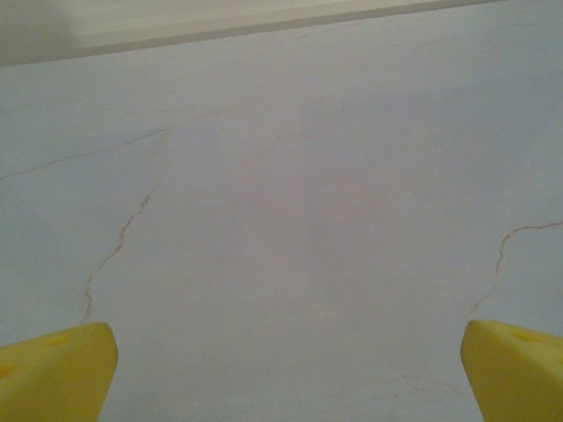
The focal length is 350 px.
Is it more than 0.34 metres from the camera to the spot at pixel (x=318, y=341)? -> No
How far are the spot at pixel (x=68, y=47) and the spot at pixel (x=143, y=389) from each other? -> Approximately 0.395 metres
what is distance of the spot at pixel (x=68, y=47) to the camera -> Approximately 0.383 metres
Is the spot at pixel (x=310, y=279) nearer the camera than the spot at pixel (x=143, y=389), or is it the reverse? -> The spot at pixel (x=143, y=389)
